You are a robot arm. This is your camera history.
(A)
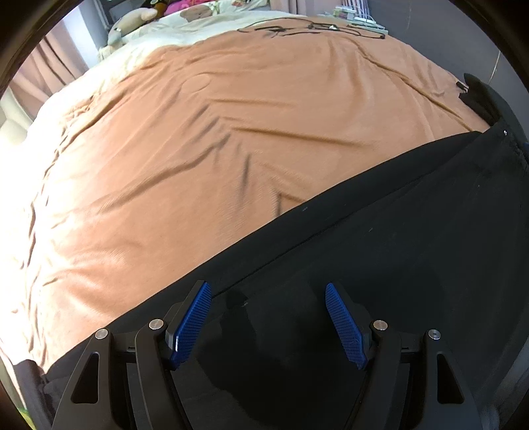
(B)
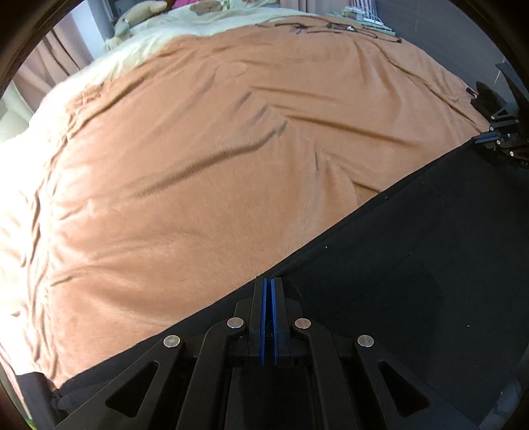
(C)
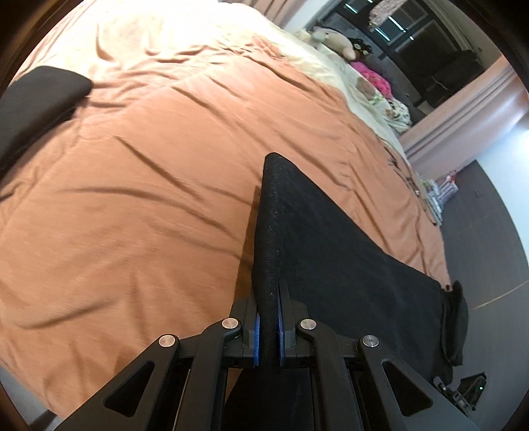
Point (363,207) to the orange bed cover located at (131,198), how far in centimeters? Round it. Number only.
39
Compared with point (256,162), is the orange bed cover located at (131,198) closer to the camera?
Yes
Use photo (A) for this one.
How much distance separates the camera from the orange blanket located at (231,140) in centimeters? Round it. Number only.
21
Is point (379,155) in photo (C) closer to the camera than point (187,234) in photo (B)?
No
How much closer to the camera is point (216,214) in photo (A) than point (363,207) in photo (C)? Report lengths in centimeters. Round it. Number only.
21
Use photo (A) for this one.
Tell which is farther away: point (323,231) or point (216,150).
point (216,150)
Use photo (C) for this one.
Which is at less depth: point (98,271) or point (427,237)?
point (98,271)
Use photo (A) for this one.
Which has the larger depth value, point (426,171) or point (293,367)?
point (426,171)
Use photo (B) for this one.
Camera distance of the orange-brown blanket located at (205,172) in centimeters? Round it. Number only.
18
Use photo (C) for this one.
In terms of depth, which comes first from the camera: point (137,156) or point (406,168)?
point (137,156)
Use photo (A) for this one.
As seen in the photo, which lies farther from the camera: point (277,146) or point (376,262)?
point (277,146)
